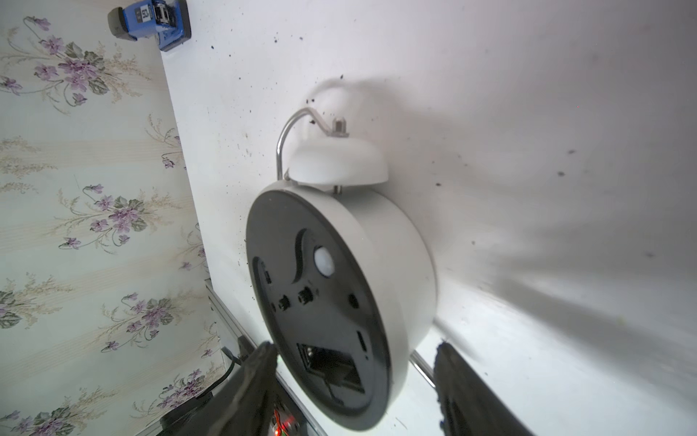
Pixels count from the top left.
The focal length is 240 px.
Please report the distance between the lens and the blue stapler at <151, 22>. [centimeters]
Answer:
28 centimeters
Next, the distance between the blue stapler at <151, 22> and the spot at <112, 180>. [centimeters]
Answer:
30 centimeters
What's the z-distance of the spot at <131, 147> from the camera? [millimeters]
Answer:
453 millimeters
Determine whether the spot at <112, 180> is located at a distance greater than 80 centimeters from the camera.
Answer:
no
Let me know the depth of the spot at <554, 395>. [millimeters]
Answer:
100 millimeters
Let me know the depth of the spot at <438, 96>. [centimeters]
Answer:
11 centimeters
